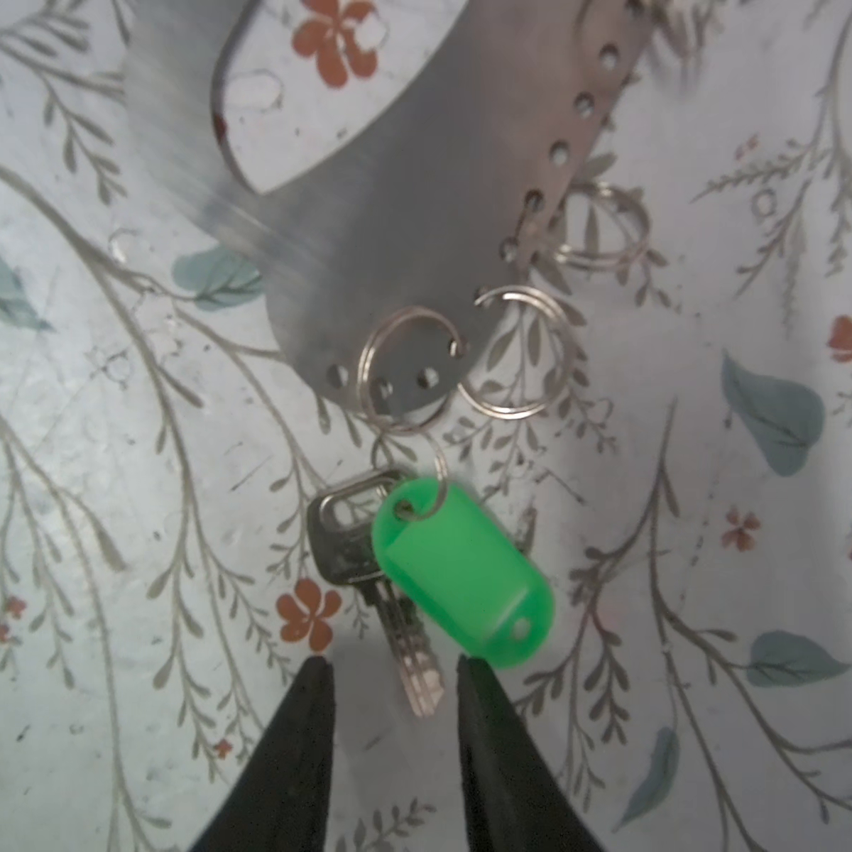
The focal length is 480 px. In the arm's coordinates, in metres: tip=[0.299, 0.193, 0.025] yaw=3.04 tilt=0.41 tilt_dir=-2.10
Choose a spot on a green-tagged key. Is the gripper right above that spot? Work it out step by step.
Green-tagged key: at (347, 547)
Where the gripper would land: (383, 658)
Offset right in the picture ≈ -0.008 m
Offset up in the picture ≈ 0.024 m
Picture right, in the arm's axes = (cos(yaw), sin(yaw)) = (cos(3.04), sin(3.04)) = (-0.995, 0.101)
Picture up, in the arm's axes = (-sin(yaw), cos(yaw)) = (-0.101, -0.995)
Move = offset right × picture right + offset up × picture up = -0.008 × (-0.995, 0.101) + 0.024 × (-0.101, -0.995) = (0.006, -0.025) m
Target = tip + move = (0.299, 0.193) + (0.006, -0.025) = (0.305, 0.168) m
Length of the move = √(0.006² + (-0.025)²) = 0.026 m
Lined up (within 0.02 m)? 0.026 ≥ 0.02, so no
